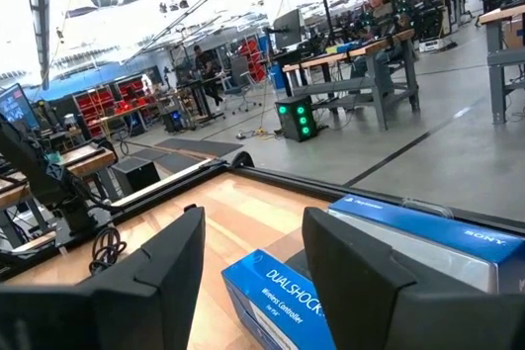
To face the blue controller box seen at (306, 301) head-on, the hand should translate 5.4 cm to the right and 12.9 cm down.
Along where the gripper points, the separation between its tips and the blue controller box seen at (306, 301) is 10.2 cm.
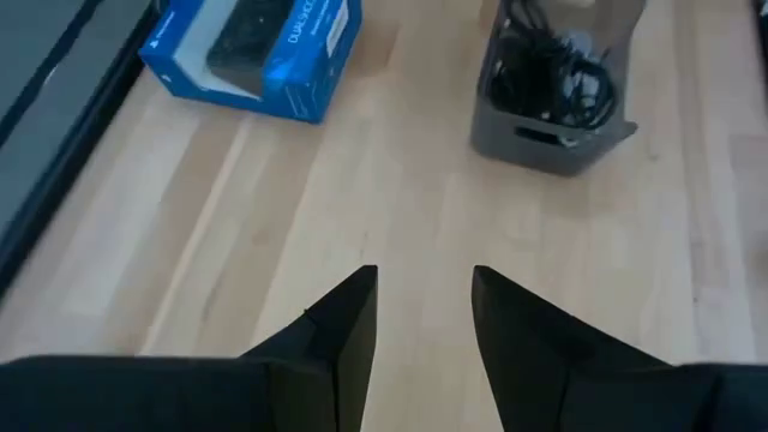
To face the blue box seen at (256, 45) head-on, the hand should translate 14.8 cm to the left and 8.9 cm up.
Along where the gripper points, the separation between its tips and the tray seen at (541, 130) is 24.2 cm.
